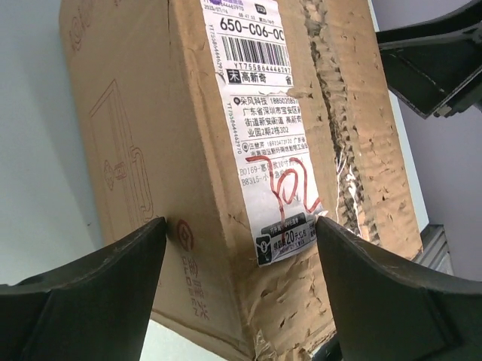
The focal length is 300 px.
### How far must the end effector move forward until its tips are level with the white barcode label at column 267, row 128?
around 2.7 centimeters

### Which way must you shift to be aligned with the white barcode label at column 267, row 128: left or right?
right

